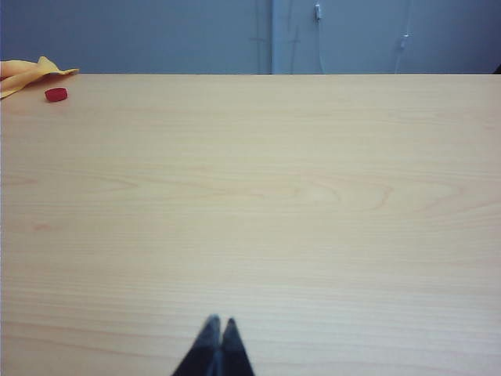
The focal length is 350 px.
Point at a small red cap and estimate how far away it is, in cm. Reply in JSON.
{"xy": [55, 94], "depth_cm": 60.1}
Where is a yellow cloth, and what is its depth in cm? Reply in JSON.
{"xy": [27, 72], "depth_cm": 65.4}
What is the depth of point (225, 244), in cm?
30.7
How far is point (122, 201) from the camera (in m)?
0.363
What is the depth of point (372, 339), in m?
0.233
